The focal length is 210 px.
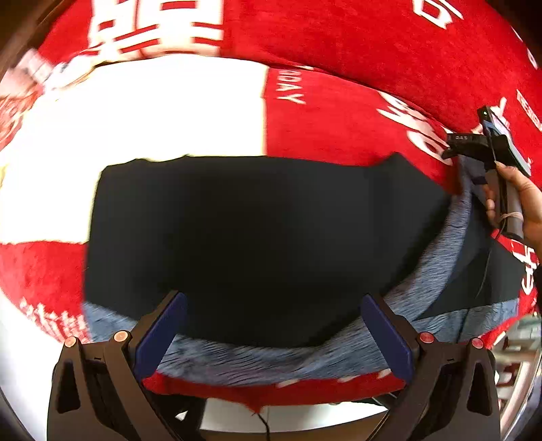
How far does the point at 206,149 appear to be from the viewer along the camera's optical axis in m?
0.179

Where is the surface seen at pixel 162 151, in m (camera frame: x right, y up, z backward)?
(-0.104, 0.073, -0.172)

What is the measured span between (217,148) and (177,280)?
0.122m

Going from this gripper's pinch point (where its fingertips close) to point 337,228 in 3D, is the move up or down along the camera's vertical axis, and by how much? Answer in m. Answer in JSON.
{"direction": "up", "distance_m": 0.034}

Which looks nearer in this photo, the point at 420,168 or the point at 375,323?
the point at 375,323

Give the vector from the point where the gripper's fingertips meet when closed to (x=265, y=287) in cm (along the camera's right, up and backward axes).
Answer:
(-0.3, -0.7, -1.2)

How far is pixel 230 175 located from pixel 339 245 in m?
0.104

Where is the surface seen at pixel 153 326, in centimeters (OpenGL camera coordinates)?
(-5.0, -4.2, -7.3)

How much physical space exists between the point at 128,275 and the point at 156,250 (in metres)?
0.033

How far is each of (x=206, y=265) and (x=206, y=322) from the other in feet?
0.136

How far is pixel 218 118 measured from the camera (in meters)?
0.195

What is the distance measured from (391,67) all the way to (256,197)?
0.330 m

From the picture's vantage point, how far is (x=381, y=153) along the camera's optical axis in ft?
0.674

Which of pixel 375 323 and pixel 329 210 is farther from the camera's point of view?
pixel 329 210

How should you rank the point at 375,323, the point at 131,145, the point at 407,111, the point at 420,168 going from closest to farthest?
the point at 375,323
the point at 131,145
the point at 420,168
the point at 407,111

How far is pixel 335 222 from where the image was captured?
0.161 m

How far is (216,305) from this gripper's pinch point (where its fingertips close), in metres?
0.043

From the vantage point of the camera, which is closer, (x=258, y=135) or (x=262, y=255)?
(x=262, y=255)

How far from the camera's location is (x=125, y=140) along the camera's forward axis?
169 mm

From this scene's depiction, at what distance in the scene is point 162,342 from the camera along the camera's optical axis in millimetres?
76

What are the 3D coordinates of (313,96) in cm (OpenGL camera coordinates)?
(5.7, 17.2, -23.2)

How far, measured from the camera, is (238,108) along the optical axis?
8.07 inches

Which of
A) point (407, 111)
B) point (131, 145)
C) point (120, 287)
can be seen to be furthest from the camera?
point (407, 111)

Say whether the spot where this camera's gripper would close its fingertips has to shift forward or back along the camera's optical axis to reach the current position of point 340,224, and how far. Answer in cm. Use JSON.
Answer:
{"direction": "forward", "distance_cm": 3.1}

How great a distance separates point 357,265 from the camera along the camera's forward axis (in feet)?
0.499

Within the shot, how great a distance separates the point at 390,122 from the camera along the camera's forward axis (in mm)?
239

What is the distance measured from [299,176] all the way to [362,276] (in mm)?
96
